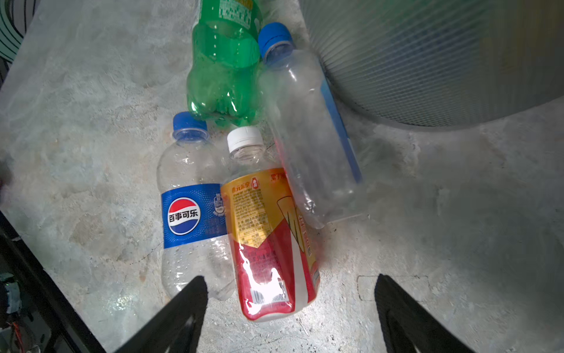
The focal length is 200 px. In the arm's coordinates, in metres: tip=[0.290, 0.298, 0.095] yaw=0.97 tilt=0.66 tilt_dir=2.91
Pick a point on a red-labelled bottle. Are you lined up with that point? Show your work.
Red-labelled bottle: pixel (268, 244)
Where the gripper would land, going straight down: (304, 262)
Offset right in the image ~ -0.022 m
Offset up in the image ~ 0.011 m
Image right, in the arm's axes = (cos(yaw), sin(yaw)) = (cos(0.97), sin(0.97)) = (0.565, 0.825)
Image up, in the arm's axes = (-sin(yaw), cos(yaw)) = (-0.825, 0.565)
Move = offset right * image right + offset up * image up = -0.022 * (0.565, 0.825) + 0.011 * (-0.825, 0.565) = (-0.022, -0.012) m
New position = tip + move = (0.290, 0.298) + (-0.022, -0.012) = (0.268, 0.286) m
Length of the move = sqrt((-0.022)**2 + (-0.012)**2) = 0.025 m
Lined up (within 0.02 m)? 0.025 >= 0.02, so no
